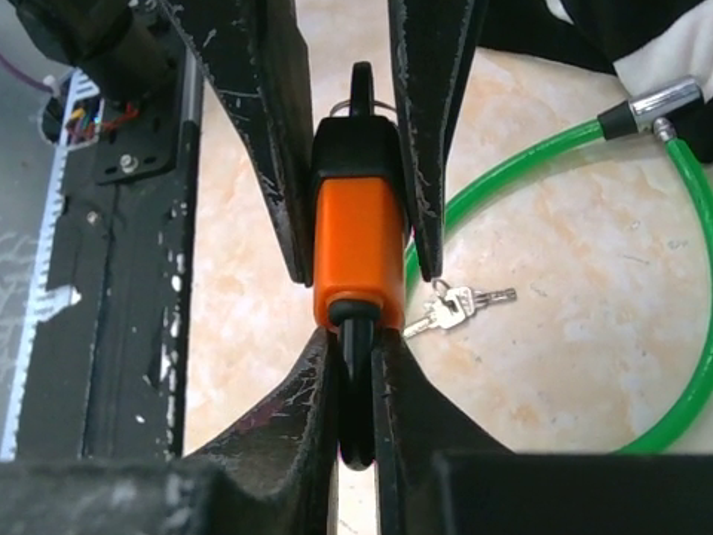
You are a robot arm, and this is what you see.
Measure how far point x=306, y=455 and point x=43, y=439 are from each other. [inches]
16.4
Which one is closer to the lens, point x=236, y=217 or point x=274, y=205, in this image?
point x=274, y=205
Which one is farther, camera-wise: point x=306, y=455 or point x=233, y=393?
point x=233, y=393
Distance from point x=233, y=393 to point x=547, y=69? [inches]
11.9
